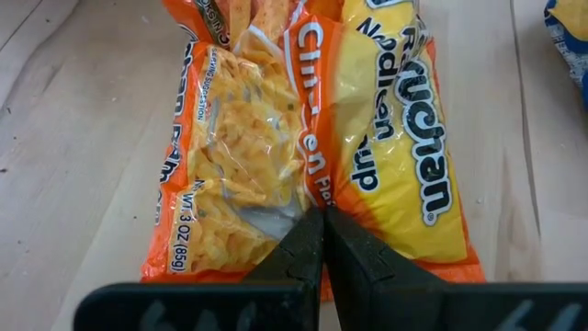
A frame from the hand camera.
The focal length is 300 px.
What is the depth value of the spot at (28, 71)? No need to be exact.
12 centimeters
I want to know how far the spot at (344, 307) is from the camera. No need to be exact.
8 centimeters
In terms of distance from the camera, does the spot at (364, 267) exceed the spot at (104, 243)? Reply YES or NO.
NO
